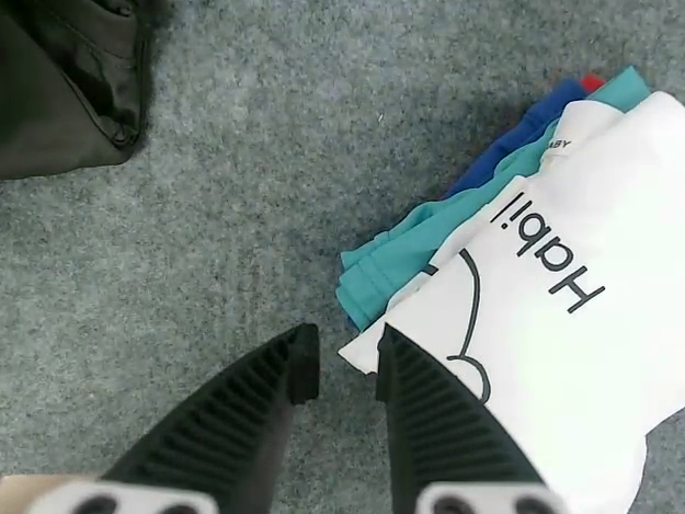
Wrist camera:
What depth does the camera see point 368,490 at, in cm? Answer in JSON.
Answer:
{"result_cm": 27}
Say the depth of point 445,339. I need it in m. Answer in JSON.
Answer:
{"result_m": 0.21}
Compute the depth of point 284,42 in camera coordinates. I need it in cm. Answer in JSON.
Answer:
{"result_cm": 25}
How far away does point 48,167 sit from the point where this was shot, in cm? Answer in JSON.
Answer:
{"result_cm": 23}
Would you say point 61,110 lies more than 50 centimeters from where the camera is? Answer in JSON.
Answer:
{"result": false}
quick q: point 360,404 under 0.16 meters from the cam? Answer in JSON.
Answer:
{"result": false}
